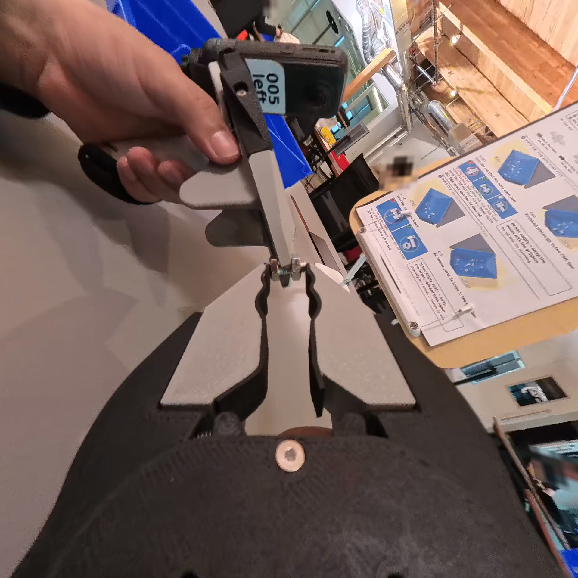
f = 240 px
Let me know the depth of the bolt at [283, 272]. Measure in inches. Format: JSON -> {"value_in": 5.6}
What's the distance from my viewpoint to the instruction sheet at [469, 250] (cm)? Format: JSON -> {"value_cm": 39.6}
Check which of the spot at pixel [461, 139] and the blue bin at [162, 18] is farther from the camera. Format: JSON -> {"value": "spot at pixel [461, 139]"}
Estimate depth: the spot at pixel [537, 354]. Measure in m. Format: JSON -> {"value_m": 4.992}
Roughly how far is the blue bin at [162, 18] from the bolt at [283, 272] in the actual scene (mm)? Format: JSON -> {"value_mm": 473}
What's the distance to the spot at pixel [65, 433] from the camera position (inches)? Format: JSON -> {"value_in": 4.8}
